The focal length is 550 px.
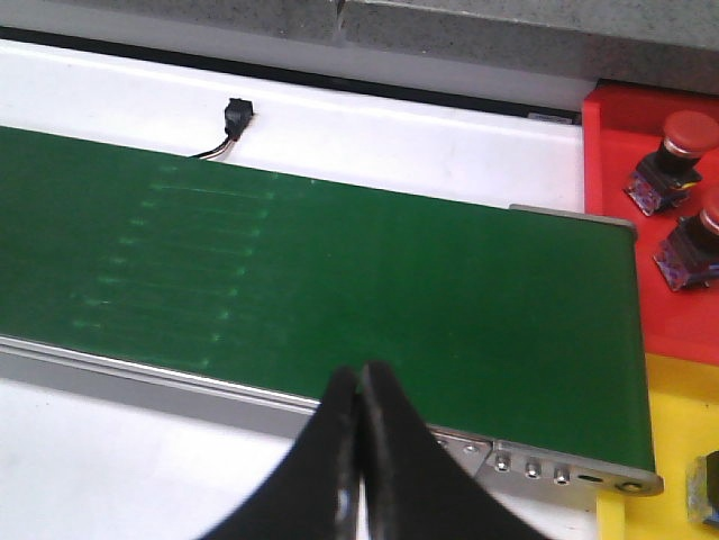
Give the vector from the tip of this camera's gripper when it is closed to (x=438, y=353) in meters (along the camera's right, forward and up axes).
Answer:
(0.040, 0.179, -0.020)

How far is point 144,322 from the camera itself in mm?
306

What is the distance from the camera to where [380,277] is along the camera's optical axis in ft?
1.063

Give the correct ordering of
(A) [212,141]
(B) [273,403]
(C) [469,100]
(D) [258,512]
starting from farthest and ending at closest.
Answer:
(C) [469,100] > (A) [212,141] > (B) [273,403] > (D) [258,512]

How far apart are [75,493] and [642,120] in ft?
1.646

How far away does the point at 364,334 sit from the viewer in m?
0.303

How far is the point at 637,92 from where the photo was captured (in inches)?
17.97

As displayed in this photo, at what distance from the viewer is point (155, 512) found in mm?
315

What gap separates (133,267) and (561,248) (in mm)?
257

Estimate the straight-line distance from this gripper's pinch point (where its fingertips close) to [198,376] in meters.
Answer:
0.195

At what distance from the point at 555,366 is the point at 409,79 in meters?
0.317

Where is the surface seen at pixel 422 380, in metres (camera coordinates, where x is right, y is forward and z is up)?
(0.031, 0.288, -0.064)

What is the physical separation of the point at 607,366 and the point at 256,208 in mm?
225

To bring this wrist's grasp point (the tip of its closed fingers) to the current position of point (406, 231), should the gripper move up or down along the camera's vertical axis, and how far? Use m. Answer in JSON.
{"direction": "up", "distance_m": 0.049}

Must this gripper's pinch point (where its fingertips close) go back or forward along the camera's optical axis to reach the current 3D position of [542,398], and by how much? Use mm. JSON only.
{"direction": "forward", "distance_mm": 165}

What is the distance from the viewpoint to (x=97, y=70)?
20.93 inches

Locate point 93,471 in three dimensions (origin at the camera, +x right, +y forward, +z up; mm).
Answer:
(-159, 327, -126)

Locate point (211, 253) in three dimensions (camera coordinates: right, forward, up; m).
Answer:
(-0.092, 0.333, 0.003)

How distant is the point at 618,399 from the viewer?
0.926ft

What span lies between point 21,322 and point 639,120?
483 millimetres

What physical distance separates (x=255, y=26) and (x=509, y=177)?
0.256 metres

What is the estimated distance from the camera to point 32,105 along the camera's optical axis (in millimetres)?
502

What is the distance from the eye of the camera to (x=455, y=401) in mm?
282

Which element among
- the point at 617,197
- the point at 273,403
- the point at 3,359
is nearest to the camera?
the point at 273,403

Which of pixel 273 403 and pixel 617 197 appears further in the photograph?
pixel 617 197

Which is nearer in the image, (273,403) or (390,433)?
(390,433)

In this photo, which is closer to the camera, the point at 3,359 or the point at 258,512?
the point at 258,512
